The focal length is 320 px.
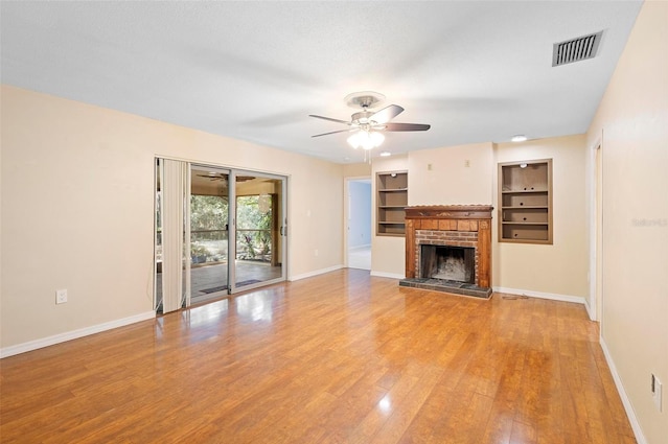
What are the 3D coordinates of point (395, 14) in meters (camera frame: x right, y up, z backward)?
(0.37, 1.23, -1.87)

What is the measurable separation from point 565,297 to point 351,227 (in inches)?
276

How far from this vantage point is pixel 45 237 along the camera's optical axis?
10.2 ft

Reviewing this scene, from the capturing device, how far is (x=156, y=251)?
4.03 m

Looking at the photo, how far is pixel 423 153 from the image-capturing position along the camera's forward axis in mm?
5769

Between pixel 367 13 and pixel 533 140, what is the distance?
4.26 m

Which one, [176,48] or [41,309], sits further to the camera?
[41,309]

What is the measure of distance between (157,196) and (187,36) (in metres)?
2.49

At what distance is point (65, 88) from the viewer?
2978 mm

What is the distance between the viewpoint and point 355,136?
127 inches

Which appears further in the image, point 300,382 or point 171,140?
point 171,140

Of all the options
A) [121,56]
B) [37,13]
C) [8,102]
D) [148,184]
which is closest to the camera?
[37,13]

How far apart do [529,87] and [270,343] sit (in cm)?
348

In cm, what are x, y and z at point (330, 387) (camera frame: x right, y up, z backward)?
(-2, -123, -235)

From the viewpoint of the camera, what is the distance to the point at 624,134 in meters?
2.26

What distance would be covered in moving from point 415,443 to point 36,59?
3.77 metres

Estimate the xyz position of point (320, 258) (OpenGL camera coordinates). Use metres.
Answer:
(-0.29, -0.79, -6.82)

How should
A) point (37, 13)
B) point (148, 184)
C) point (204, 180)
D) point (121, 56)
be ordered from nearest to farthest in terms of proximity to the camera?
point (37, 13)
point (121, 56)
point (148, 184)
point (204, 180)

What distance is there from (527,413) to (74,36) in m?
3.90

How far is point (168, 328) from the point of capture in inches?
141

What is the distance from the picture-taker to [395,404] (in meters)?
2.12

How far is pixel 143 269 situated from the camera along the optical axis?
12.8 ft
